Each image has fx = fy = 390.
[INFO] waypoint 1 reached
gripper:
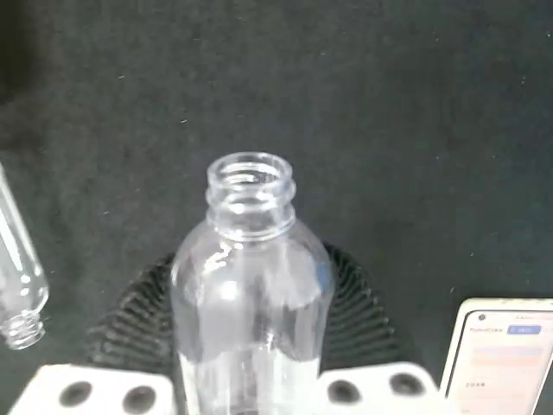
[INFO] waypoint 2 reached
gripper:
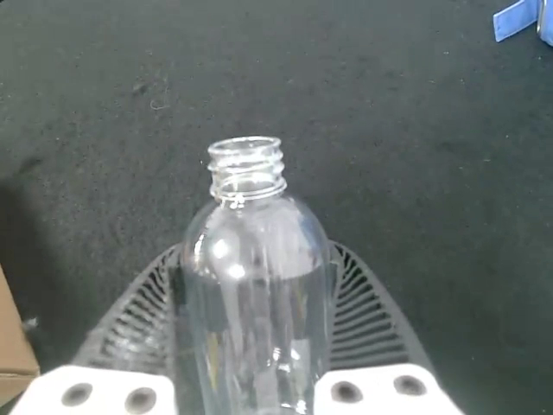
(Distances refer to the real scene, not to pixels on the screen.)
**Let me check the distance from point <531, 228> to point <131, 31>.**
31.6 cm

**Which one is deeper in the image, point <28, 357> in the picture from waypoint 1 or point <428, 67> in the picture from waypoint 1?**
point <28, 357> in the picture from waypoint 1

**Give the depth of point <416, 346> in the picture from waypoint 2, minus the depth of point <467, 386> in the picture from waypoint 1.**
-20.5 cm

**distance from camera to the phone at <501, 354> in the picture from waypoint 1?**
28.6 cm

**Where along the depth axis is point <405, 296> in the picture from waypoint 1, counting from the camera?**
27.2 cm

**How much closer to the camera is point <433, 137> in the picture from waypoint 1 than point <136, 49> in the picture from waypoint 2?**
7.3 cm

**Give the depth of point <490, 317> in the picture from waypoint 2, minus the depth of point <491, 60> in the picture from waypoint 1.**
-3.4 cm

